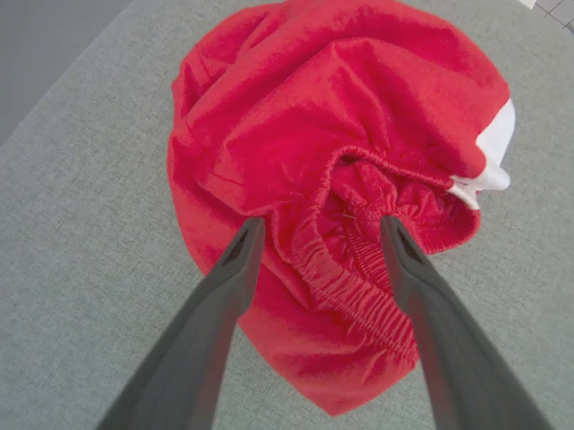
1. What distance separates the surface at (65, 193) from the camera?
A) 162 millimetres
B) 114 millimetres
A
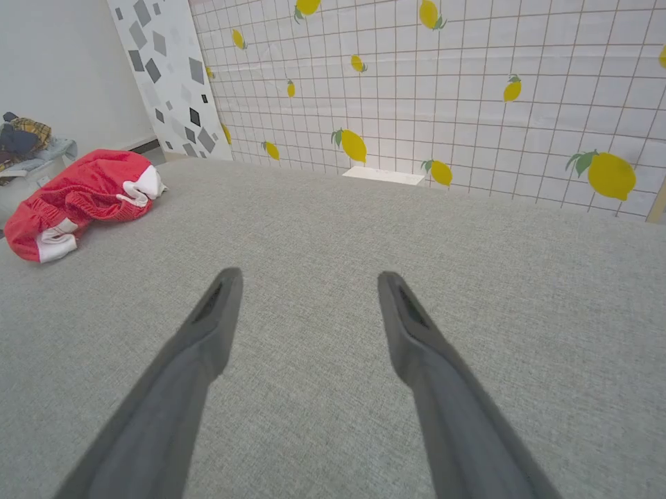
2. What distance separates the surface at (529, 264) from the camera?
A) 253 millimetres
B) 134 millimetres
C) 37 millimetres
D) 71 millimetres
A
